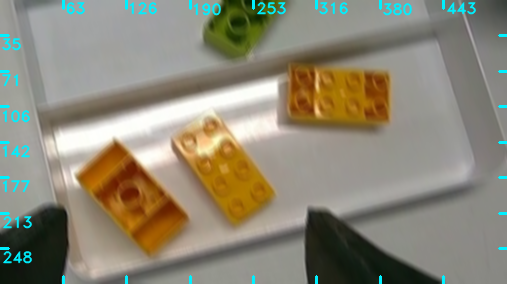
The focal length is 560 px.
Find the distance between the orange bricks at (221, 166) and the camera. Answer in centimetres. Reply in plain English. From the lens, the orange bricks at (221, 166) is about 32.7 centimetres away.
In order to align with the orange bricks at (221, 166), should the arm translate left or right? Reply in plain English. Measured against the claw, the orange bricks at (221, 166) lies right.
